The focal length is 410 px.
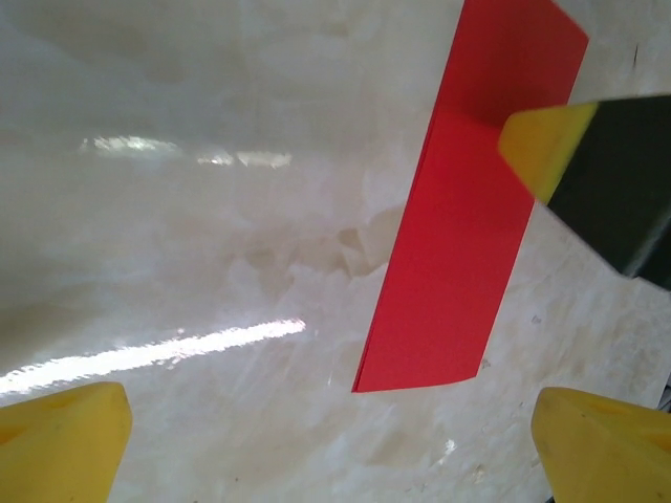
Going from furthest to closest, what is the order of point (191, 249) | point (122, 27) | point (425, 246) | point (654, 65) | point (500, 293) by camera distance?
1. point (654, 65)
2. point (500, 293)
3. point (425, 246)
4. point (191, 249)
5. point (122, 27)

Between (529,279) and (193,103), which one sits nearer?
(193,103)

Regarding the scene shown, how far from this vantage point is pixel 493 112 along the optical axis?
0.185 m

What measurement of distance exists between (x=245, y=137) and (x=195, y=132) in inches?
0.59

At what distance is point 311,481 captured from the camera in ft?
0.610

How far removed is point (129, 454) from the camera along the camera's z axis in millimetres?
130

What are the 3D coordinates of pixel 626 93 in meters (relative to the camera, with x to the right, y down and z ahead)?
(0.186, -0.101, 0.254)

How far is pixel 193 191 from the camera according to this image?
11.9 centimetres

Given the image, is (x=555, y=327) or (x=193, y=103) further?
(x=555, y=327)

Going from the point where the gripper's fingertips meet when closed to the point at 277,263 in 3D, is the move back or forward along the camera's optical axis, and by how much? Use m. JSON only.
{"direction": "forward", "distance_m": 0.048}

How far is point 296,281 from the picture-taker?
14.9 cm

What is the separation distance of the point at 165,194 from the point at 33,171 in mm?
30

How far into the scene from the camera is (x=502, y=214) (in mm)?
213

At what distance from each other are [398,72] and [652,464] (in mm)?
132

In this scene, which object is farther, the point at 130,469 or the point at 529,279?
the point at 529,279

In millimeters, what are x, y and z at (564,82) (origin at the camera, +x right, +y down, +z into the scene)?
(122, -90, 211)

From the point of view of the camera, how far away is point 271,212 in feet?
0.443

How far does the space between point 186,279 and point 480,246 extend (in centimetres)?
14.8

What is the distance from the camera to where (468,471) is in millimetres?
274

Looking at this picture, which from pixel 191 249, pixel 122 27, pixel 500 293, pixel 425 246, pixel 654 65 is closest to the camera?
pixel 122 27

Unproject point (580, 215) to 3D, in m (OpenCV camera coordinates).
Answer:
(0.077, -0.012, 0.126)

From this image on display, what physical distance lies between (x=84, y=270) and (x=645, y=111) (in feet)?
0.508

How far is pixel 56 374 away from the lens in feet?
0.364

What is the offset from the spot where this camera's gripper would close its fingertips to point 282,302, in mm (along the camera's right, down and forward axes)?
(-17, -17, 54)

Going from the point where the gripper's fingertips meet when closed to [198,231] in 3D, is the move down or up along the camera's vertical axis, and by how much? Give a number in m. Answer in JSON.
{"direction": "up", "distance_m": 0.041}

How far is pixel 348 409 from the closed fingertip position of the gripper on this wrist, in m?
0.099

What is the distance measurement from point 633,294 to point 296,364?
362 mm
